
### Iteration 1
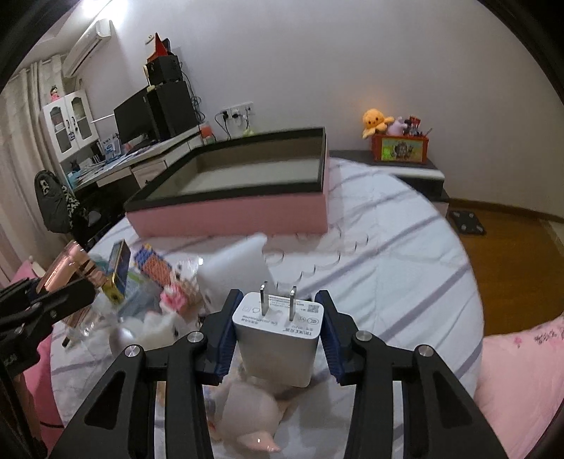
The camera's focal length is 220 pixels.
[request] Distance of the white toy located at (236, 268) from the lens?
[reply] The white toy located at (236, 268) sits about 135 mm away.

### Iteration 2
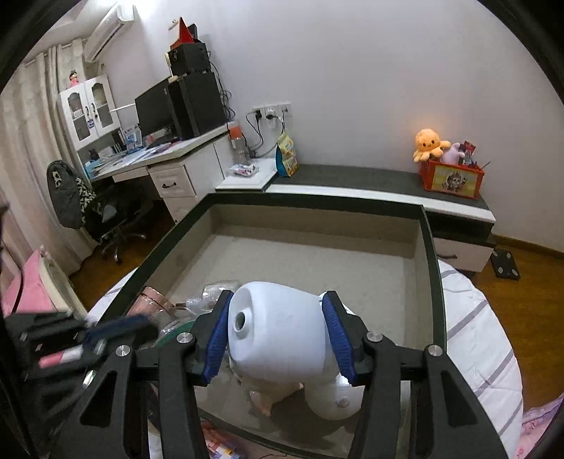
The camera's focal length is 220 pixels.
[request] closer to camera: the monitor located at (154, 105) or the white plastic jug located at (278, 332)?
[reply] The white plastic jug is closer to the camera.
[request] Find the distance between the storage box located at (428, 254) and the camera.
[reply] That's 159 mm.
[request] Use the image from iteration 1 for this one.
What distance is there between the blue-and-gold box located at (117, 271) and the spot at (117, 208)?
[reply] I'd say 1903 mm.
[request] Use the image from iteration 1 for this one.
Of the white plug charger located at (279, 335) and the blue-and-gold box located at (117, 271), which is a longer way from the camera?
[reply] The farther one is the blue-and-gold box.

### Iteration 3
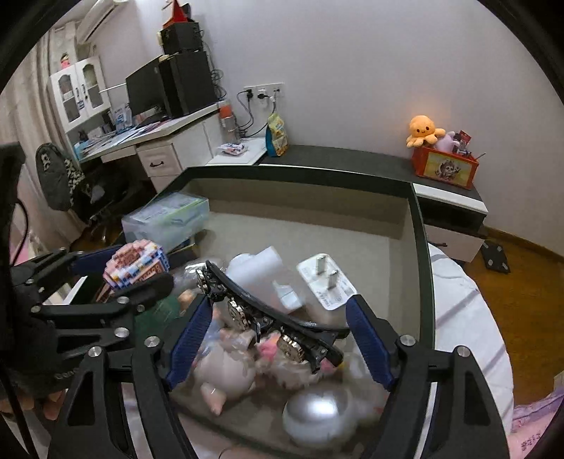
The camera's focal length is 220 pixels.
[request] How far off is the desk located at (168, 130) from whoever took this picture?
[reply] Approximately 806 mm.
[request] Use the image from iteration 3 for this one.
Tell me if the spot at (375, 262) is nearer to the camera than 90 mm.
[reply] Nope

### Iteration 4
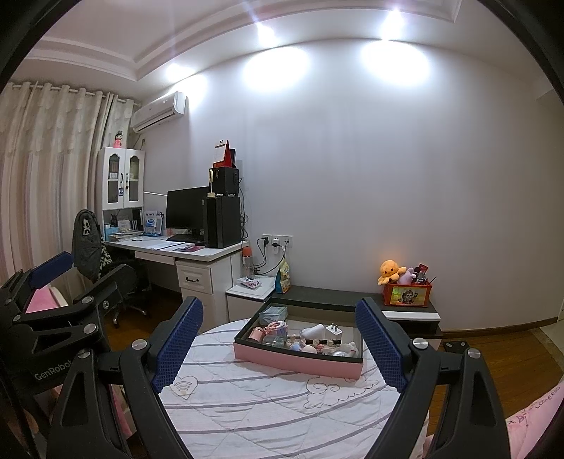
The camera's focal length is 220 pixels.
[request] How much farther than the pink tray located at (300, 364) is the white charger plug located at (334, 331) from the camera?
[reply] My estimate is 70 mm.
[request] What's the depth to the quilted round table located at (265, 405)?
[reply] 304 mm, roughly.
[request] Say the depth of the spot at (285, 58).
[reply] Depth: 1407 mm.
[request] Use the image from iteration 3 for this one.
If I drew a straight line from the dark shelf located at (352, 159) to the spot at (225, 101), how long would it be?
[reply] It comes to 818 mm.
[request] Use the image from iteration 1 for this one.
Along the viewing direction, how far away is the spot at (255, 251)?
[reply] 147 mm.
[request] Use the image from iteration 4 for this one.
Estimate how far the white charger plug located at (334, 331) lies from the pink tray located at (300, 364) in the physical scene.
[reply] Roughly 117 mm.
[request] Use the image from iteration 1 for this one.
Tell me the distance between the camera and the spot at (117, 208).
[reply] Estimated at 1537 mm.
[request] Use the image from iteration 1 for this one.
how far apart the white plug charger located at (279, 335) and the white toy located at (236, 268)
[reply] Somewhere around 66 mm.
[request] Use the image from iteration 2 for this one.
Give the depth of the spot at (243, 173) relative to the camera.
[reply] 1132 mm from the camera.
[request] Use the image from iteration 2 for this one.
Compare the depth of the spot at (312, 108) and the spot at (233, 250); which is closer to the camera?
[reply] The spot at (233, 250) is closer to the camera.
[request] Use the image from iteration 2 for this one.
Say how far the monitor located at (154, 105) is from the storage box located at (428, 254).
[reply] About 1716 mm.
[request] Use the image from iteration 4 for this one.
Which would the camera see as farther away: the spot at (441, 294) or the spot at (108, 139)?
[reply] The spot at (108, 139) is further.
